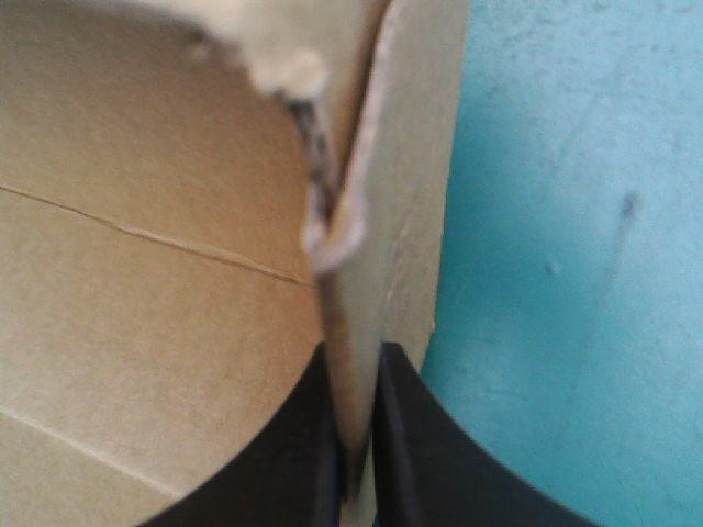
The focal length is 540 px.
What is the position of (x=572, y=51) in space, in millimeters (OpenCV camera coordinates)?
(89, -75, 218)

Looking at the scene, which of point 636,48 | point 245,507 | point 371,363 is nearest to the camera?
point 245,507

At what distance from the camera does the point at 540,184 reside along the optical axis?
22.4 centimetres

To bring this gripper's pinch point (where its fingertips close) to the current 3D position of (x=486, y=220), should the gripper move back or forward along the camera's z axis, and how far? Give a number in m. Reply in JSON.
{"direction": "forward", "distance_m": 0.110}

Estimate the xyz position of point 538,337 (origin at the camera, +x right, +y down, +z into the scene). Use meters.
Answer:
(0.078, 0.041, 0.227)

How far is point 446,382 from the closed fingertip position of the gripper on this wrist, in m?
0.129

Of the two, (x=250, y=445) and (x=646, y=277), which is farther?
(x=646, y=277)

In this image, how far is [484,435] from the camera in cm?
23.5

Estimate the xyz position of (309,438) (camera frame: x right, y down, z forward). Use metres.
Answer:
(-0.006, 0.030, 0.080)

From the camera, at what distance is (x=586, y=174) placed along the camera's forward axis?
0.717 feet

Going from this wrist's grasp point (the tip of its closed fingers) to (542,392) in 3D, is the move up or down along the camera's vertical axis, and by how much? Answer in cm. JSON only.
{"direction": "down", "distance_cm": 3.2}

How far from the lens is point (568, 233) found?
0.221 meters

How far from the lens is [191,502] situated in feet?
0.210

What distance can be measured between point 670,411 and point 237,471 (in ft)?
0.658

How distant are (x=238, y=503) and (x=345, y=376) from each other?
3.1 cm

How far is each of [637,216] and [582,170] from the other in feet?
0.089

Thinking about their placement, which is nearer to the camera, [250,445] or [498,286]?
[250,445]

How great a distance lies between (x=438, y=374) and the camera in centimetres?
24.1

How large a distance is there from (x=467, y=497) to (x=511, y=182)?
180mm

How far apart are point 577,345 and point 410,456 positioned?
0.170 meters

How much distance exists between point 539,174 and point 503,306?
5.7 cm

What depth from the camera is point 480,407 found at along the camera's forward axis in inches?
9.28

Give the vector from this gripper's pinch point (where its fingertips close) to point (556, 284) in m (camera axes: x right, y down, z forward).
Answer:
(0.083, -0.013, 0.101)

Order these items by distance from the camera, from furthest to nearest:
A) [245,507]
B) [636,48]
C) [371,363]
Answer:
[636,48] > [371,363] > [245,507]

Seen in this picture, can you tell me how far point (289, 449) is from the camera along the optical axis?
0.077 meters

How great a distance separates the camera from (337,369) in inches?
3.56
